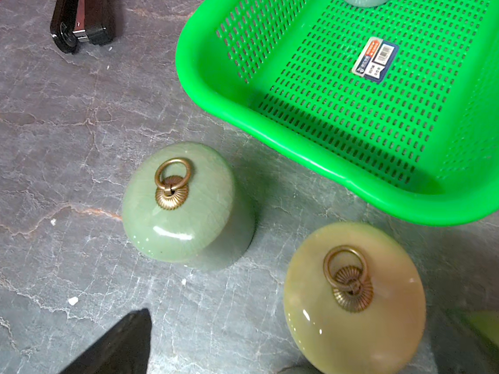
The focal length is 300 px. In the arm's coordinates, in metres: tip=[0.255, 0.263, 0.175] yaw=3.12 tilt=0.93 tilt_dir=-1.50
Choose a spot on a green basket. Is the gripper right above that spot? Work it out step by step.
Green basket: pixel (427, 140)
Going straight down, the gripper lands at: (303, 324)
Offset right in the picture ≈ 0.118 m
Offset up in the picture ≈ 0.149 m
Picture right, in the arm's axes = (cos(yaw), sin(yaw)) = (cos(3.12), sin(3.12)) = (-1.000, 0.022)
Picture up, in the arm's axes = (-sin(yaw), cos(yaw)) = (-0.022, -1.000)
Move = offset right × picture right + offset up × picture up = 0.118 × (-1.000, 0.022) + 0.149 × (-0.022, -1.000) = (-0.121, -0.146) m
Goal = tip + move = (0.255, 0.263) + (-0.121, -0.146) = (0.134, 0.117) m
Distance to move = √((-0.121)² + (-0.146)²) = 0.190 m
Lined up (within 0.02 m)? 0.190 ≥ 0.02, so no
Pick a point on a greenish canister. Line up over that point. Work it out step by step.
Greenish canister: pixel (187, 207)
Going straight down, the gripper lands at: (303, 324)
Offset right in the picture ≈ -0.073 m
Offset up in the picture ≈ 0.061 m
Picture right, in the arm's axes = (cos(yaw), sin(yaw)) = (cos(3.12), sin(3.12)) = (-1.000, 0.022)
Picture up, in the arm's axes = (-sin(yaw), cos(yaw)) = (-0.022, -1.000)
Move = offset right × picture right + offset up × picture up = -0.073 × (-1.000, 0.022) + 0.061 × (-0.022, -1.000) = (0.072, -0.063) m
Goal = tip + move = (0.255, 0.263) + (0.072, -0.063) = (0.327, 0.200) m
Distance to move = √(0.072² + (-0.063)²) = 0.096 m
Lined up already (within 0.02 m)? 0.096 ≥ 0.02, so no
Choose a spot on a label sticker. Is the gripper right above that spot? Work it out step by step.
Label sticker: pixel (377, 56)
Going straight down, the gripper lands at: (303, 324)
Offset right in the picture ≈ 0.082 m
Offset up in the picture ≈ 0.249 m
Picture right, in the arm's axes = (cos(yaw), sin(yaw)) = (cos(3.12), sin(3.12)) = (-1.000, 0.022)
Picture up, in the arm's axes = (-sin(yaw), cos(yaw)) = (-0.022, -1.000)
Move = offset right × picture right + offset up × picture up = 0.082 × (-1.000, 0.022) + 0.249 × (-0.022, -1.000) = (-0.087, -0.247) m
Goal = tip + move = (0.255, 0.263) + (-0.087, -0.247) = (0.168, 0.016) m
Distance to move = √((-0.087)² + (-0.247)²) = 0.262 m
Lined up (within 0.02 m)? 0.262 ≥ 0.02, so no
